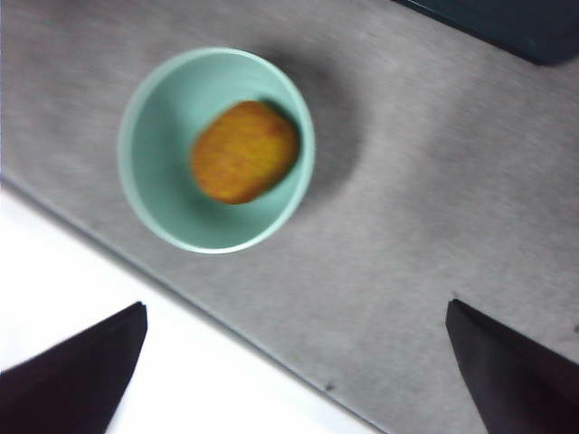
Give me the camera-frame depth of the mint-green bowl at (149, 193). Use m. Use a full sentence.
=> The mint-green bowl at (149, 193) is at a depth of 0.26 m.
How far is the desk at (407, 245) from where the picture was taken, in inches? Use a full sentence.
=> In this image, the depth of the desk at (407, 245) is roughly 11 in.
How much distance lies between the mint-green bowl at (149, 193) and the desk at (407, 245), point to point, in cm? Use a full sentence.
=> Between the mint-green bowl at (149, 193) and the desk at (407, 245), the distance is 17 cm.
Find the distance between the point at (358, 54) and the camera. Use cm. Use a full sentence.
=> The distance between the lens and the point at (358, 54) is 27 cm.
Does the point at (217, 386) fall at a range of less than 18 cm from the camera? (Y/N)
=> N
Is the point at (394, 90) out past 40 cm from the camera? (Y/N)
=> N
